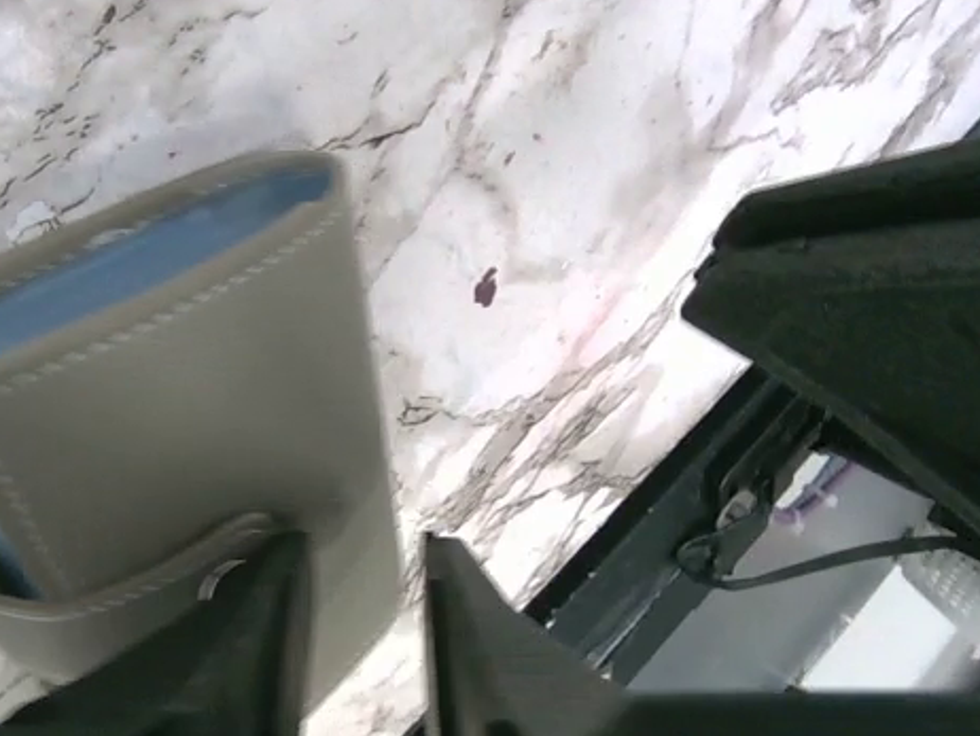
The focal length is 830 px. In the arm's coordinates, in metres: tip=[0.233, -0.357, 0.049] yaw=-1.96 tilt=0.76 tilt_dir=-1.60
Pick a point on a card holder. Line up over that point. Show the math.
Card holder: pixel (107, 406)
Where the gripper would land: (339, 533)
Error right in the image ≈ -0.037 m
Error up in the image ≈ 0.045 m
Image right, in the arm's axes = (cos(yaw), sin(yaw)) = (cos(-1.96), sin(-1.96)) = (-0.379, -0.925)
Image up, in the arm's axes = (-sin(yaw), cos(yaw)) = (0.925, -0.379)
Move = error right × image right + error up × image up = -0.037 × (-0.379, -0.925) + 0.045 × (0.925, -0.379) = (0.056, 0.017) m
New position = tip + move = (0.233, -0.357) + (0.056, 0.017) = (0.289, -0.340) m
Length of the move = √(0.056² + 0.017²) = 0.059 m
Lined up to begin with (within 0.02 m)? 0.059 ≥ 0.02, so no
